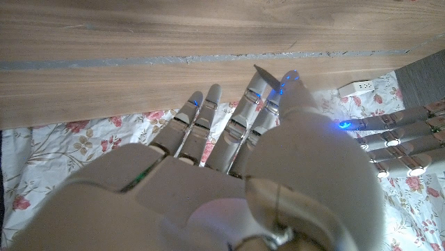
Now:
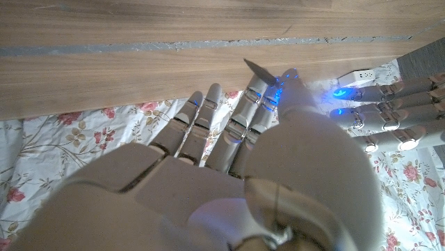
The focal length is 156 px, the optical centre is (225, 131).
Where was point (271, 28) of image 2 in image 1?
[277, 44]
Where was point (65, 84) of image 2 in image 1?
[79, 94]
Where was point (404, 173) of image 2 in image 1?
[406, 182]
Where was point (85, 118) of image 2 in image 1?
[92, 127]
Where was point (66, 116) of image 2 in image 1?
[74, 125]
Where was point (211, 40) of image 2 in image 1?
[220, 54]
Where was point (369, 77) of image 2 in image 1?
[368, 87]
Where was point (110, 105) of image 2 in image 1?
[117, 114]
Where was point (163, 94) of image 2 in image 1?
[169, 103]
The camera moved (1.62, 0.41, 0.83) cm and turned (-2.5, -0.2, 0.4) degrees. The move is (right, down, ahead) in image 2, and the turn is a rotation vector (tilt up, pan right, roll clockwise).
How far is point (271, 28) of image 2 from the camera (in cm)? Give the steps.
Same point in image 1: (277, 44)
Lens distortion: small, but non-square pixels can throw off triangulation
Estimated depth ≈ 28.3 cm
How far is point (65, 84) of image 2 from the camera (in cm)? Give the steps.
Same point in image 1: (79, 94)
Lens distortion: small
Without the rotation = (79, 94) rotated by (2.5, 0.2, -0.4) degrees = (78, 88)
Parallax in x = 78 − 65 = 13 px
Pixels from centre = 78 − 225 = -147 px
Depth = (focal length × move right − pixels from centre × move ahead) ÷ parallax = (156 × 1.62 − (-147) × 0.83) ÷ 13 = (252.72 − (-122.01)) ÷ 13 = 374.73 ÷ 13 = 28.8 cm
